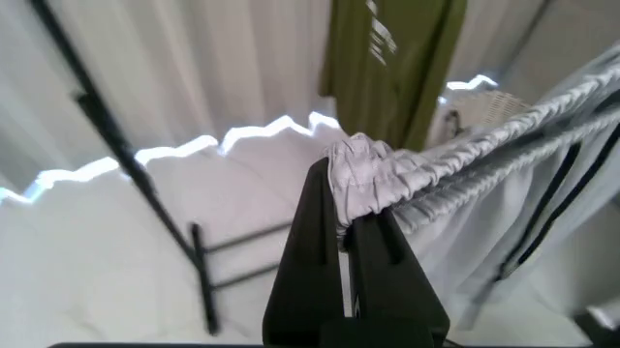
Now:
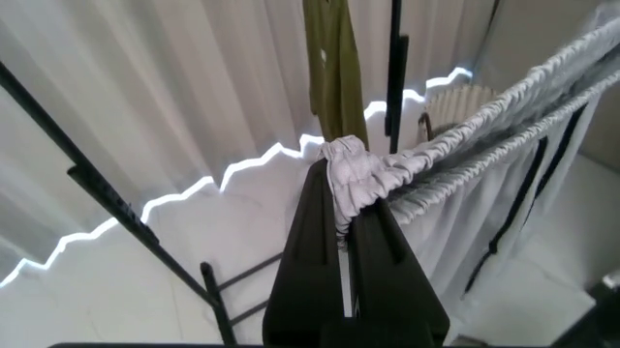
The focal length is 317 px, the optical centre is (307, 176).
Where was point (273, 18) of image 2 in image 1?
out of view
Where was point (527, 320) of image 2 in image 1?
[510, 336]
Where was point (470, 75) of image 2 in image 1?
[494, 84]
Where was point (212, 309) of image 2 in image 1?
[197, 273]
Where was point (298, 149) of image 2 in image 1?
[308, 127]
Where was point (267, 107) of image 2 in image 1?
[285, 77]
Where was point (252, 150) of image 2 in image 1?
[260, 118]
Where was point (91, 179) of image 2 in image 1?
[98, 111]
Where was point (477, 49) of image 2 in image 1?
[507, 59]
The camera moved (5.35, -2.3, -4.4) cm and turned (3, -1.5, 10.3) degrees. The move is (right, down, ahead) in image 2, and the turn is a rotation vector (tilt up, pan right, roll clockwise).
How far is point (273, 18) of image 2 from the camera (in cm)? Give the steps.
Match in image 1: out of view, so can't triangulate
Depth ≈ 118.9 cm
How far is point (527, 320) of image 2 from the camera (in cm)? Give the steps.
Match in image 1: (510, 336)
Lens distortion: small
With the camera's turn undone = (510, 336) rotated by (-3, 1.5, -10.3) degrees = (556, 319)
Parallax in x = 556 − 527 = 29 px
Pixels from centre = 556 − 307 = 249 px
Depth = (focal length × move right − pixels from centre × move ahead) ÷ parallax = (317 × 5.35 − 249 × (-4.4)) ÷ 29 = (1695.95 − (-1095.6)) ÷ 29 = 2791.55 ÷ 29 = 96.3 cm
